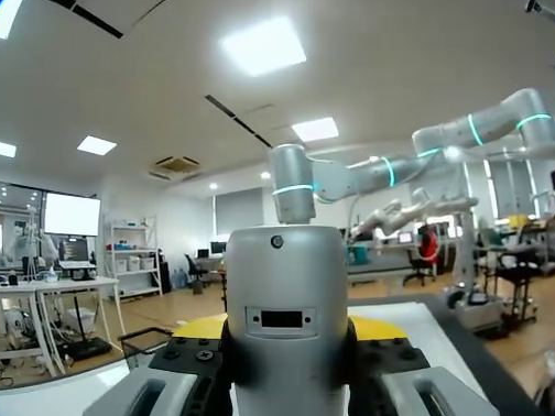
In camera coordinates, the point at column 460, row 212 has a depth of 161.8 cm.
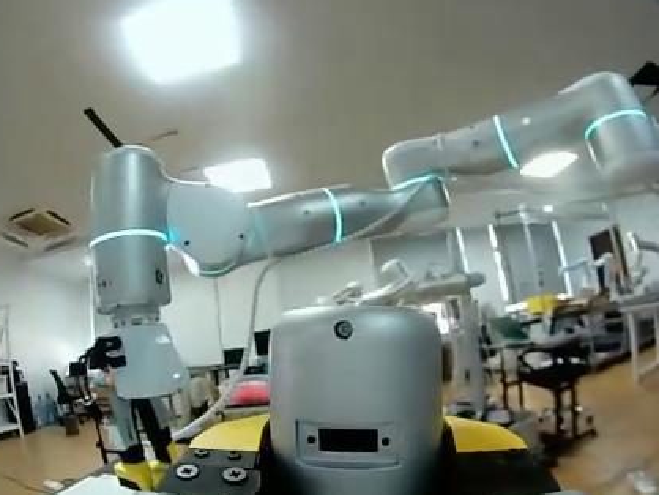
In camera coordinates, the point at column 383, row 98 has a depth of 240.1 cm.
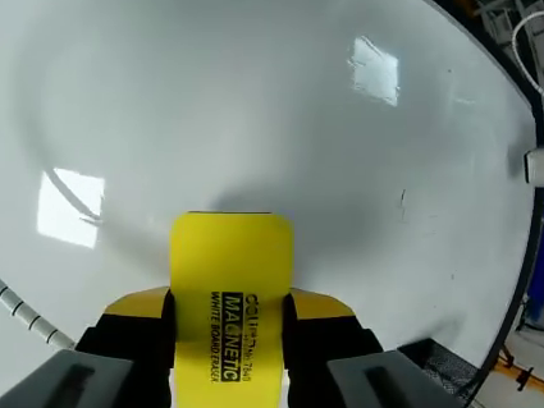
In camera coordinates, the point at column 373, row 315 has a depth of 21.4 cm.
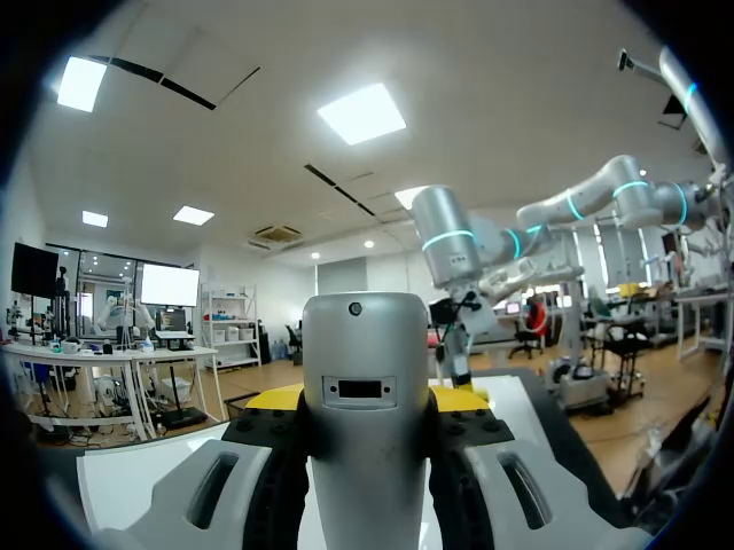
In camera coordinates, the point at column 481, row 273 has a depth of 40.0 cm.
